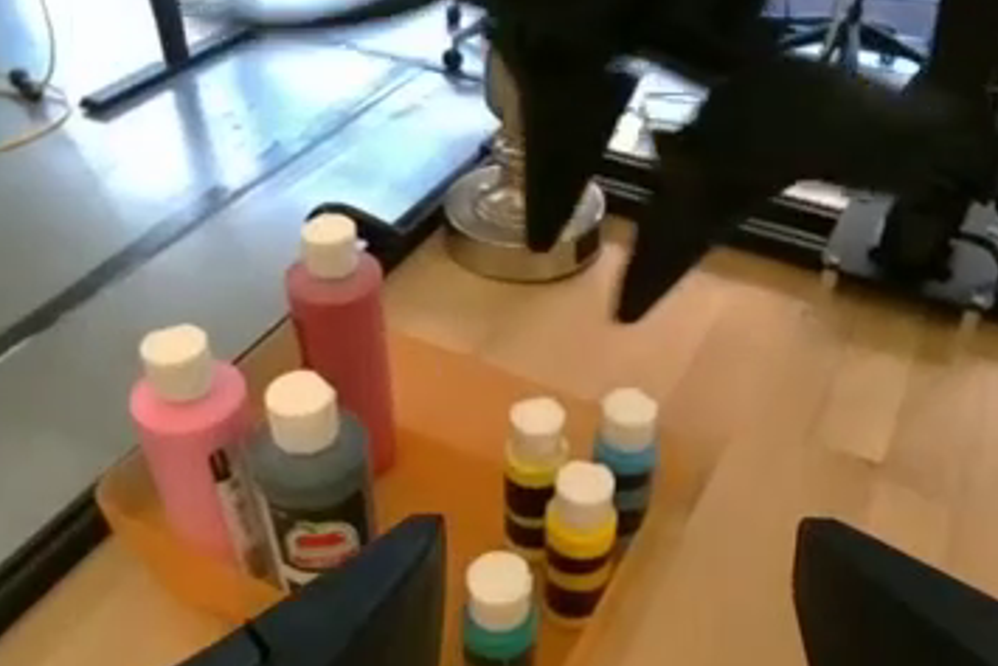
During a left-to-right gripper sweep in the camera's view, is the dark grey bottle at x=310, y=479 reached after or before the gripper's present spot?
Before.
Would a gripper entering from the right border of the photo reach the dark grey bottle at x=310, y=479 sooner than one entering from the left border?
No.
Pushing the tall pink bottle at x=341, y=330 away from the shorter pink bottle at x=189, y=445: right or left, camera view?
Right.
